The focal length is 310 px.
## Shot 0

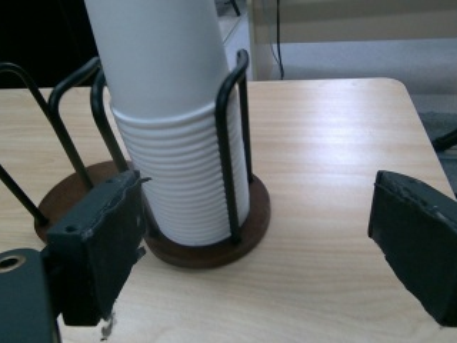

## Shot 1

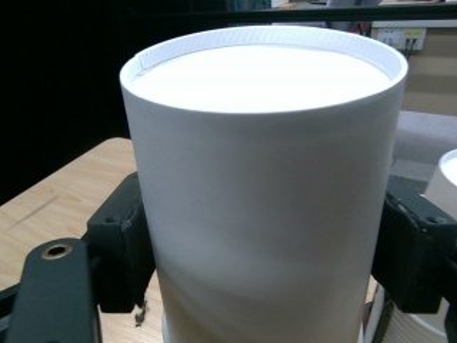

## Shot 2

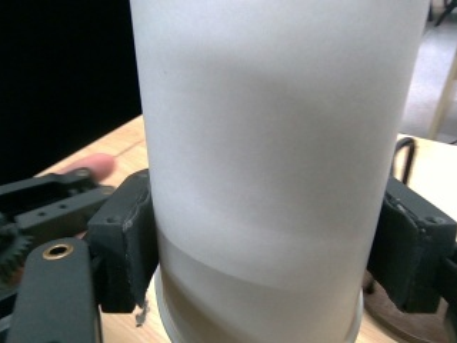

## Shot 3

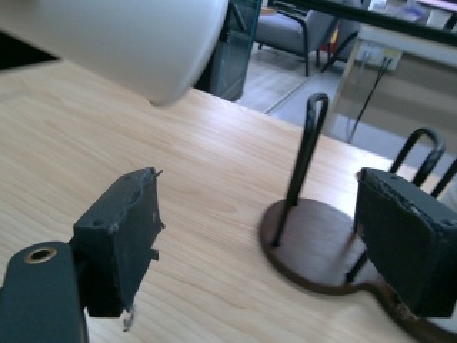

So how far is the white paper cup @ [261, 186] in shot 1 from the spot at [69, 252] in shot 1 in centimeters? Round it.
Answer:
4
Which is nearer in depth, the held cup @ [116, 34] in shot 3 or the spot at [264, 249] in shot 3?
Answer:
held cup @ [116, 34] in shot 3
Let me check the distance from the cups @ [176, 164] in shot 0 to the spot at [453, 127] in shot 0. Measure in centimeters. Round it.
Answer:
153
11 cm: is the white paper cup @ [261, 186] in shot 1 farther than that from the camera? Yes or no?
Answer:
no
